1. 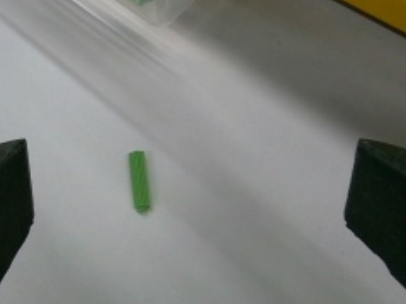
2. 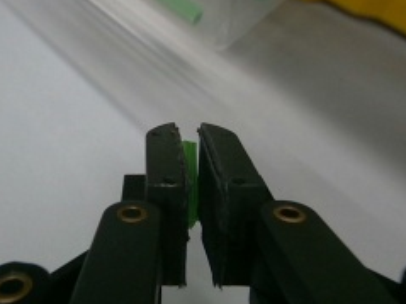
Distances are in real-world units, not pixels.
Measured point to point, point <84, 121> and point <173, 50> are 5.3 cm apart.
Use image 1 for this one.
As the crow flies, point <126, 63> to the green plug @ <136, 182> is 6.0 cm.
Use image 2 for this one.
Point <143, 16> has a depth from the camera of 17.6 cm.
